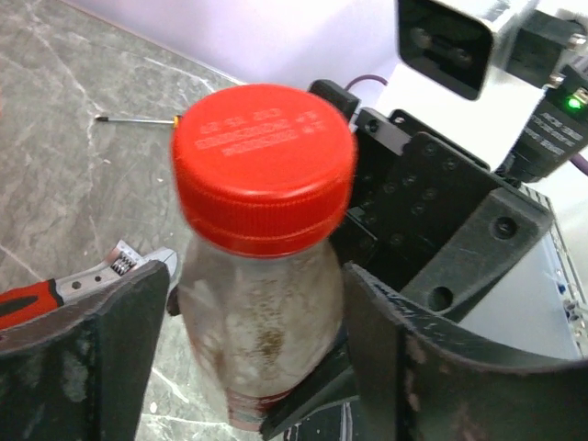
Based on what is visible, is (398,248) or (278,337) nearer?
(278,337)

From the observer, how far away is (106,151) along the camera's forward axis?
48.2 cm

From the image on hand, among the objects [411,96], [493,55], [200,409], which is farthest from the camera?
[200,409]

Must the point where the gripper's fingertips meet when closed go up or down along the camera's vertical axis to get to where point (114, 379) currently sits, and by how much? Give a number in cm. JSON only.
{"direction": "down", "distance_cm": 2.1}

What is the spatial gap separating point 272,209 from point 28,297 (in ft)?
1.199

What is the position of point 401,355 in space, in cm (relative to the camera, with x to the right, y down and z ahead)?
(2.2, 2.7, 8.1)

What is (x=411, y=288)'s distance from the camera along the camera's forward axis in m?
0.148

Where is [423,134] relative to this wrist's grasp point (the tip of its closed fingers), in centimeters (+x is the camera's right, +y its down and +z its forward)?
(6.8, -5.3, 1.6)

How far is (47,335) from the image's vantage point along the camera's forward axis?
75 mm

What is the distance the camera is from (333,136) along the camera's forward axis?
8.4 cm

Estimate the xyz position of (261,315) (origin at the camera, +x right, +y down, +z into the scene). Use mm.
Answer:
(-9, 26, 108)

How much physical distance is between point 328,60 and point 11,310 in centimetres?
59.0

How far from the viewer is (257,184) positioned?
7.5 centimetres

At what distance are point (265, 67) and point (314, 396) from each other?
66.5 centimetres

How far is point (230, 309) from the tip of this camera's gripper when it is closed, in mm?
39

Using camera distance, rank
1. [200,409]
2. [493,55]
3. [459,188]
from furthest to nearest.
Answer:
[200,409] → [459,188] → [493,55]

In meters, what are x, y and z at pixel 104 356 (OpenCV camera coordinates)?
(-0.044, 0.031, 0.088)

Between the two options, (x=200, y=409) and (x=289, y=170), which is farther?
(x=200, y=409)

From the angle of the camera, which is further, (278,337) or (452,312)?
(452,312)

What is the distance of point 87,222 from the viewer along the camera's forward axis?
0.423 metres

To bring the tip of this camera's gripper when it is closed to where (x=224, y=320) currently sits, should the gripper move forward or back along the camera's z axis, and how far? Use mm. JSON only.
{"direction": "back", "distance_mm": 36}

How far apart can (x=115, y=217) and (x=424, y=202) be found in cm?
37.5

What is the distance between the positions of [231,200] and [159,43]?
671mm

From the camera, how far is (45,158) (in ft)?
1.446

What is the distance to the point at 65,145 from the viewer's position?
1.511 ft

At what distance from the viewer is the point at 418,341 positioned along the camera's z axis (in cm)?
7.8

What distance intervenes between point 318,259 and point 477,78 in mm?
97
